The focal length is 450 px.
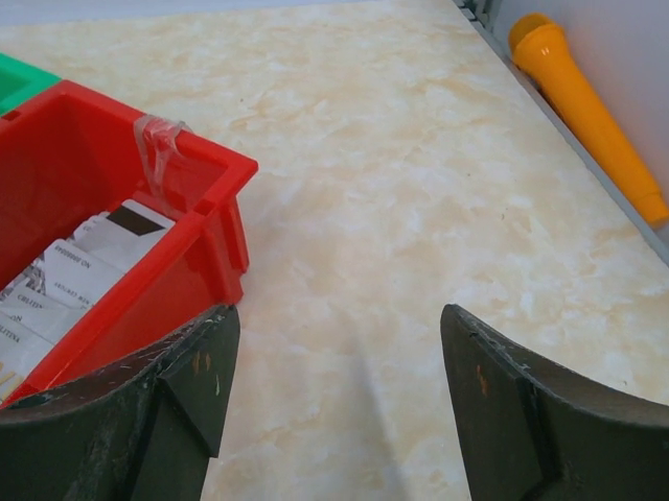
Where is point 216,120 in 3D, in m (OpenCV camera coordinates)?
(-0.088, -0.097, 0.342)

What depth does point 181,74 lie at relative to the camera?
1.233 ft

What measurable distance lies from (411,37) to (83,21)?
0.305 meters

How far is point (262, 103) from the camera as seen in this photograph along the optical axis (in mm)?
355

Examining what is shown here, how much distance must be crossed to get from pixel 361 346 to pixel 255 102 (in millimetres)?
219

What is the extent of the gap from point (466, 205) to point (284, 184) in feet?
0.399

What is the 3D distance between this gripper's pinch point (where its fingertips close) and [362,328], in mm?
95

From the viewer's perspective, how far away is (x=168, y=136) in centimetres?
21.1

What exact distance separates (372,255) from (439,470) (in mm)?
122

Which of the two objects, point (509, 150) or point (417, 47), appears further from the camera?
point (417, 47)

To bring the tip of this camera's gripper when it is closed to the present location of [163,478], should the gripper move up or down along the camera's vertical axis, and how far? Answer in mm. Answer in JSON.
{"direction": "down", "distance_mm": 24}

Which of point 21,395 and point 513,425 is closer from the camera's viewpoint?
point 513,425

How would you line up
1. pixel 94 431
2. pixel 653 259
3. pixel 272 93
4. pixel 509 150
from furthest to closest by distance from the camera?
pixel 272 93, pixel 509 150, pixel 653 259, pixel 94 431

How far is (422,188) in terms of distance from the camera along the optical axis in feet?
1.000

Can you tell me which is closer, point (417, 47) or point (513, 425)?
point (513, 425)

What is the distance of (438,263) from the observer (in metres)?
0.268

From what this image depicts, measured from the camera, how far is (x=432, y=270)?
0.868 feet

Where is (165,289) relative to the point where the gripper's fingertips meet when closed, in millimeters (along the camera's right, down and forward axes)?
(-69, -6, 35)

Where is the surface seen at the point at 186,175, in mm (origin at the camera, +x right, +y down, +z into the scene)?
(-71, -36, 221)

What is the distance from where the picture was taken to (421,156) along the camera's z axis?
0.324m

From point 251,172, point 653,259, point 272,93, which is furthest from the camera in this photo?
point 272,93

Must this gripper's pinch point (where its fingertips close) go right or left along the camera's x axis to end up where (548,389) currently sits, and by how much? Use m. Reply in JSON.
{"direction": "right", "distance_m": 0.037}

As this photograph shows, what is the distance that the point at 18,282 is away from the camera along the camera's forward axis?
23.7cm

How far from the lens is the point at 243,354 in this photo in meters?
0.231

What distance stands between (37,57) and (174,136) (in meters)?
0.270

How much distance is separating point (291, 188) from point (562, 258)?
17.8 centimetres

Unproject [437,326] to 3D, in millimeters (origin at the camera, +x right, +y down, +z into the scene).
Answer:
(56, 41, 243)
